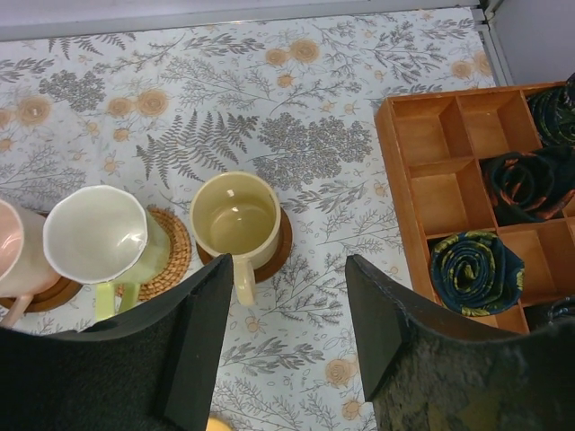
> Estimate the distance from the camera to the white cup at pixel (94, 235). Answer in inches. Tell me briefly.
Somewhere near 13.5 inches.
> What's the depth to the cream cup at pixel (235, 224) (inches)? Tell me briefly.
That's 15.9 inches.
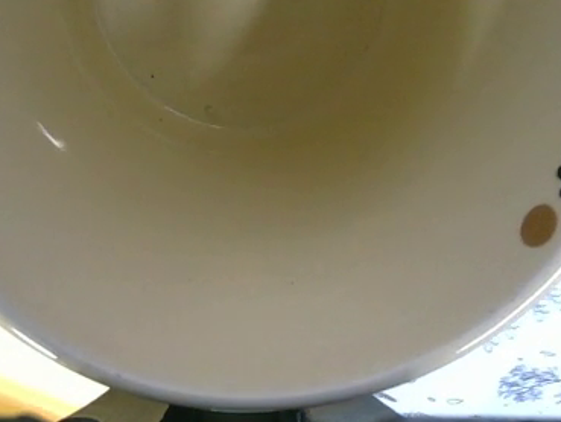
> Estimate the distance from the camera to the cream cup at pixel (253, 99). Answer in inches. Tell me briefly.
Somewhere near 6.0 inches.
> What's the depth to the spot at (525, 223) (inches)? Tell me briefly.
That's 3.4 inches.
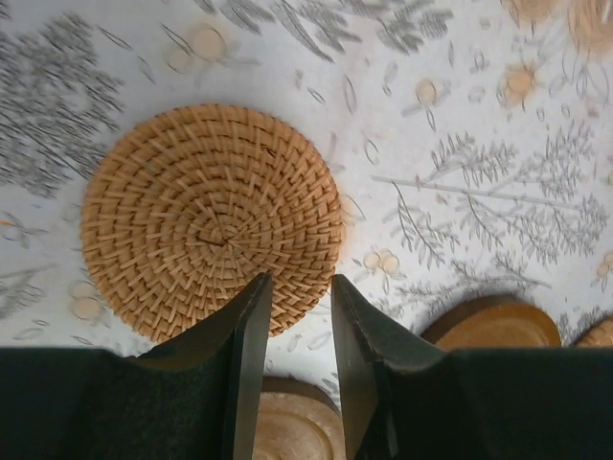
> Estimate the distance from the camera to the spot at (568, 257). Answer in inches. Tell me briefly.
Somewhere near 8.4 inches.
> What's the depth to the woven coaster at pixel (212, 220) (inches)? Tell me briefly.
That's 5.3 inches.
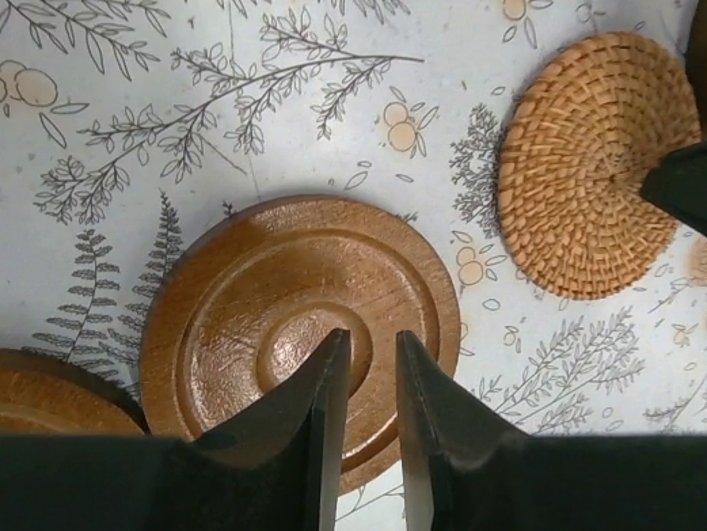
> Estimate the distance from the camera to the spot at (235, 34). Answer in inches. Tell me briefly.
Somewhere near 6.0 inches.
> What's the depth to the wooden coaster at pixel (299, 321) (inches)? Tell me briefly.
That's 6.8 inches.
